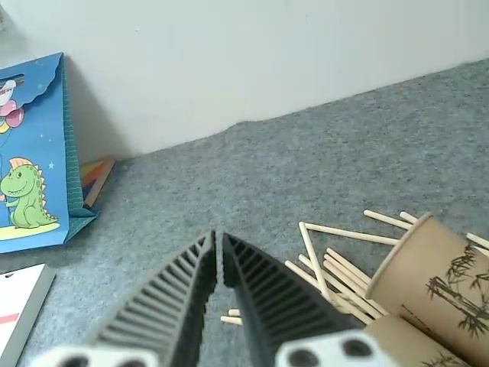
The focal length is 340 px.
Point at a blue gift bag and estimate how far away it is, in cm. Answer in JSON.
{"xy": [43, 213], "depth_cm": 45.4}
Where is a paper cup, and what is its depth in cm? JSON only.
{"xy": [432, 282], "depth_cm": 20.4}
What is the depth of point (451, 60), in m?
0.470
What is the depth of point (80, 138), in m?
0.564
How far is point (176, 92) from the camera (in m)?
0.508
